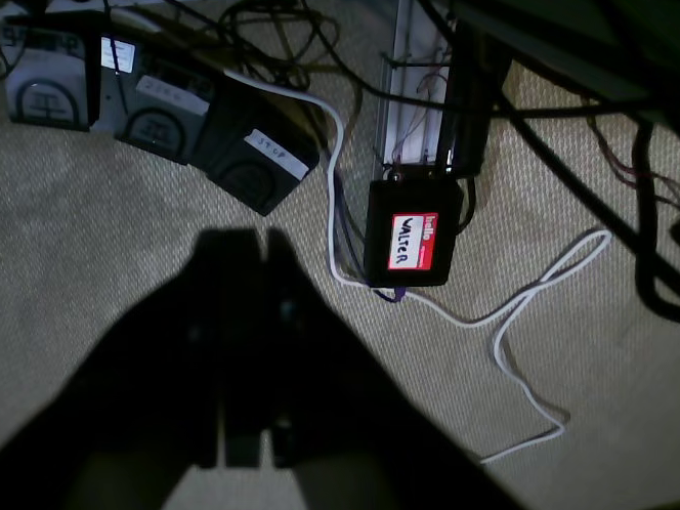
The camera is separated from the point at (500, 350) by 0.881m.
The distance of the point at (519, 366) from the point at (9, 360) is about 0.748m.
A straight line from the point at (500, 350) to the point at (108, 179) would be 0.614m long.
